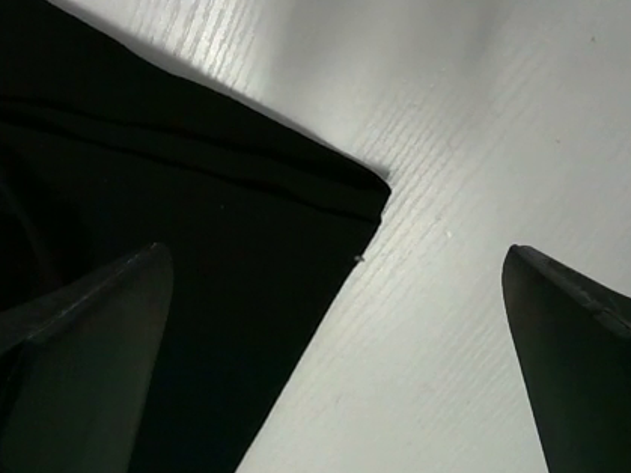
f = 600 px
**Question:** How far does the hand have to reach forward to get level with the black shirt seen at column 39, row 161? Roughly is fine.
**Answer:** Approximately 0.06m.

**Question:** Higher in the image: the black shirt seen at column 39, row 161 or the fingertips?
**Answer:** The black shirt seen at column 39, row 161.

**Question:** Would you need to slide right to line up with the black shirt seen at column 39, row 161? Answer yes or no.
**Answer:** No.

